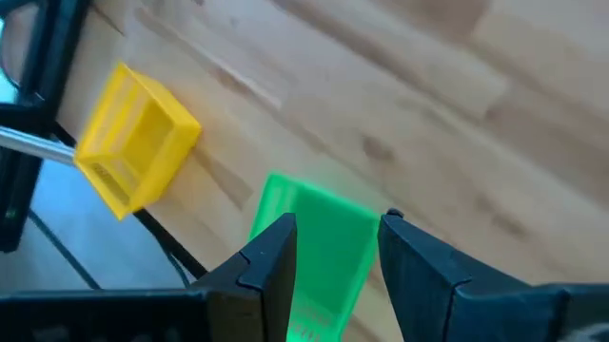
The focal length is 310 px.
How far does the hand need to go straight ahead to be even with the loose green basket at (319,252) (m)? Leave out the unit.
0.175
In the wrist-mounted camera's picture, how far above or below the tool's aim does the loose green basket at (319,252) appear (m)?
0.135 down
Sideways, where's the loose green basket at (319,252) compared to the fingertips (m)?
0.002 to the left
